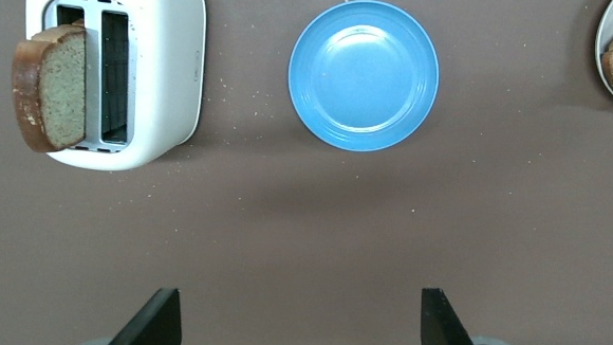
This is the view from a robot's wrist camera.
- Which side of the toaster do I nudge, left or right, so it ends up farther from the middle of the image?
[A] right
[B] left
- A
- If the toaster were pushed to the right in the image, would it end up nearer the photo's centre?
[A] yes
[B] no
- A
